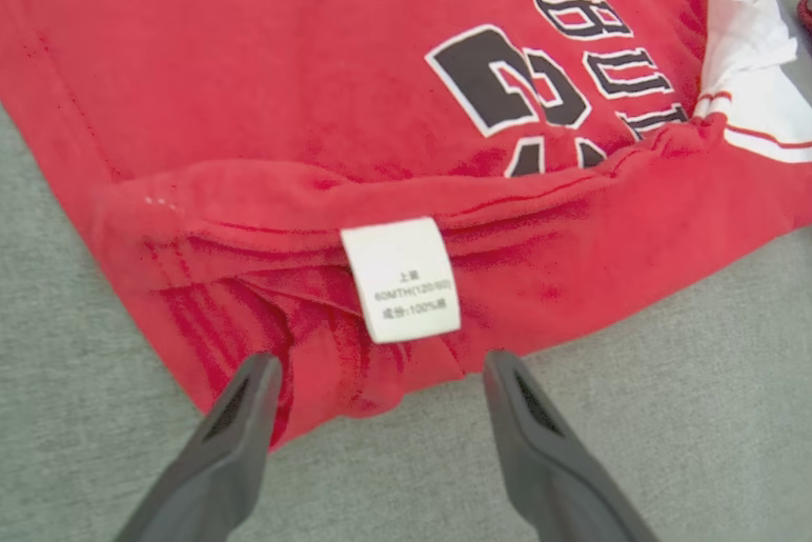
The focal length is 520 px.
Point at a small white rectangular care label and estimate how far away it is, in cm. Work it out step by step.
Pixel: (400, 279)
Endpoints: (389, 223), (418, 339)
Apparent size = √((418 − 389)² + (339 − 223)²) = 120 px
Actual size ≈ 3.0 cm
Distance from the camera = focal length × actual size ÷ apparent size = 520 × 3.0 ÷ 120 = 13.0 cm
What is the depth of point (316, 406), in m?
0.132
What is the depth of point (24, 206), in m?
0.129
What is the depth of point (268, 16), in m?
0.172
